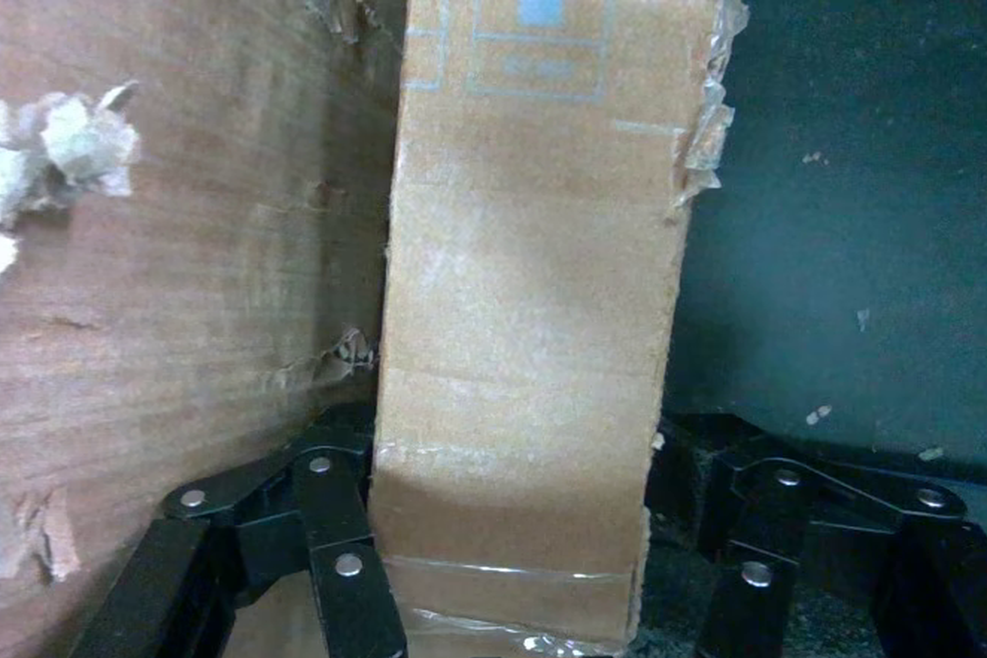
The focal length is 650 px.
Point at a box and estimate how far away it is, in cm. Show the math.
Location: (530, 327)
Opposite edges: (385, 294), (670, 334)
Size in the image = √((670 - 385)² + (334 - 294)²) = 288 px
Actual size ≈ 5.3 cm
Distance = focal length × actual size / size in the image = 650 × 5.3 / 288 = 12.0 cm
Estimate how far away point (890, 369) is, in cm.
25.0
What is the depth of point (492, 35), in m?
0.112
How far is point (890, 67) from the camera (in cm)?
23.8
